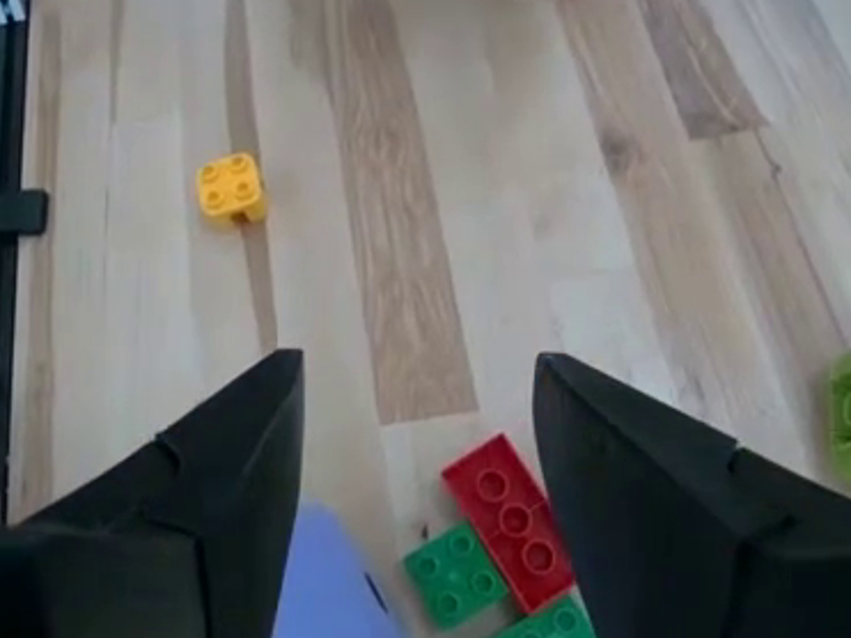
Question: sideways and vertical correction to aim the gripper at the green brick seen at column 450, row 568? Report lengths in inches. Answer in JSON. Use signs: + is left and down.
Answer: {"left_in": -1, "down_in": 7}

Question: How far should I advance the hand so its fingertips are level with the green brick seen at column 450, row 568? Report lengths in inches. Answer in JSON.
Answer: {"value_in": 6}

